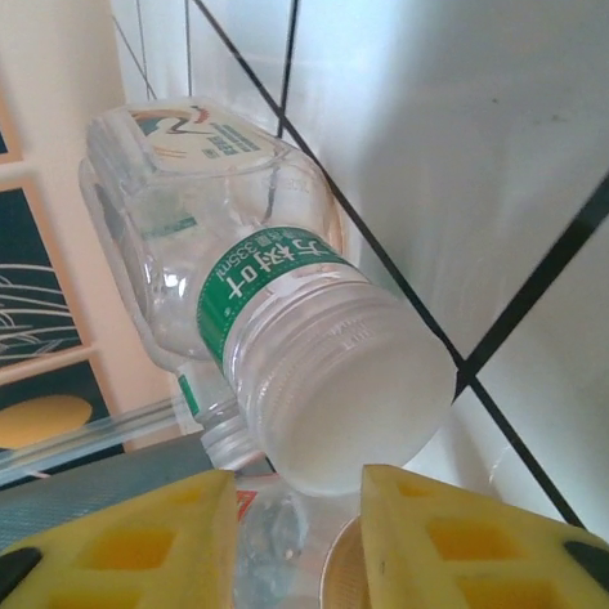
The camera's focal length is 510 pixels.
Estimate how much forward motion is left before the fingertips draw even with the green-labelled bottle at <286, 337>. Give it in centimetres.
approx. 1.4 centimetres
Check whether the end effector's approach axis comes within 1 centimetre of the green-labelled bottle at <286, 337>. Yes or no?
no
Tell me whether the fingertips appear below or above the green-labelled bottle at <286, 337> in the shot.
below
